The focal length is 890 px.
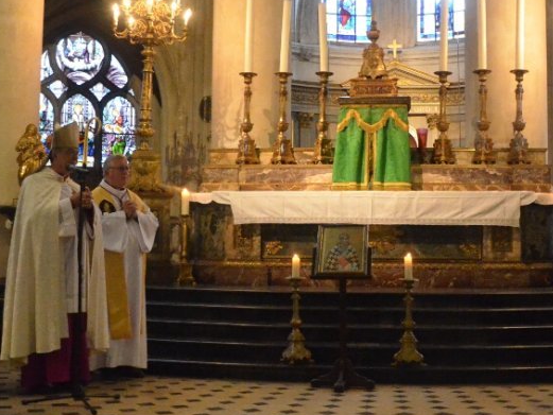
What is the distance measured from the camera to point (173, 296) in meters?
9.03

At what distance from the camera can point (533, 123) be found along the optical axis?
492 inches

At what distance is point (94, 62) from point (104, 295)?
14898 millimetres

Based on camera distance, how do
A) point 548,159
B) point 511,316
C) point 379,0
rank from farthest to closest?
1. point 379,0
2. point 548,159
3. point 511,316

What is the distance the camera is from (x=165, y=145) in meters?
19.2

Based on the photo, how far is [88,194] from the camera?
6.55 meters

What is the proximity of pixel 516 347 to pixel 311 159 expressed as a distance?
4.59 m

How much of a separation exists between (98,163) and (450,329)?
14430 millimetres

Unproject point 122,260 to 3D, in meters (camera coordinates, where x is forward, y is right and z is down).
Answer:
(7.52, -1.27, 0.44)

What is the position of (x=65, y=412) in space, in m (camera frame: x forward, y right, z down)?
(6.09, -1.40, 1.37)

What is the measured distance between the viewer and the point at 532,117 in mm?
12537

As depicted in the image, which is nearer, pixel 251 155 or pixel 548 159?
pixel 251 155

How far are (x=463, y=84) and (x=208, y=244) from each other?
12005mm

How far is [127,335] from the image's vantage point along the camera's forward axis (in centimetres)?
748

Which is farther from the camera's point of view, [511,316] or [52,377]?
[511,316]

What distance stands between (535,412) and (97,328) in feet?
10.9

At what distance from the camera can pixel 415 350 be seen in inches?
294

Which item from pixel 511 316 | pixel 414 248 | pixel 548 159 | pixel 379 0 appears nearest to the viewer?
pixel 511 316

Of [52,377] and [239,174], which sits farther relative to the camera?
[239,174]

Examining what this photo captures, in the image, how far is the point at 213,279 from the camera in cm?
1007

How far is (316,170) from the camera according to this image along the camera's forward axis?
35.1 ft

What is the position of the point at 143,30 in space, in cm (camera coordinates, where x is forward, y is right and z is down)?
(1100, -162, -218)

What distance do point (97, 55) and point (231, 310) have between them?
1390 cm
